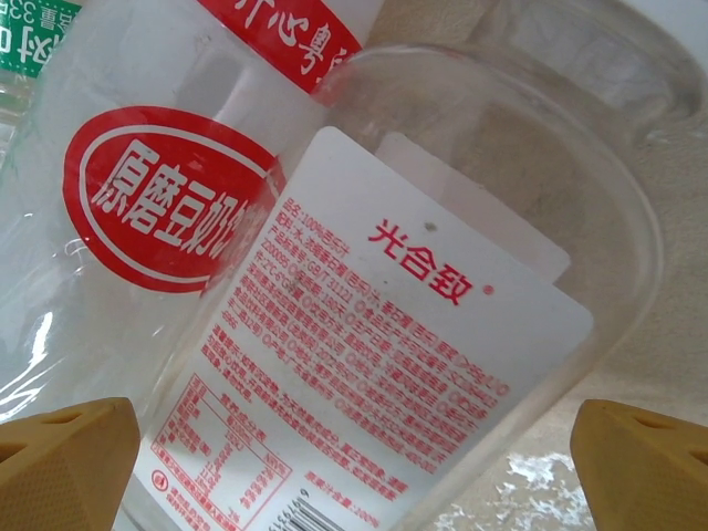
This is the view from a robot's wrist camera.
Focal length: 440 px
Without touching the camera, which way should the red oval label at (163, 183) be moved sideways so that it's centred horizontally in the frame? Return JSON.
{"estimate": "right"}

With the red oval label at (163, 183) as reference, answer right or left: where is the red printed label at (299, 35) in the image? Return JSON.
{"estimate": "right"}

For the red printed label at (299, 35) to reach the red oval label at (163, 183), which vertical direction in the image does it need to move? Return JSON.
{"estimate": "down"}

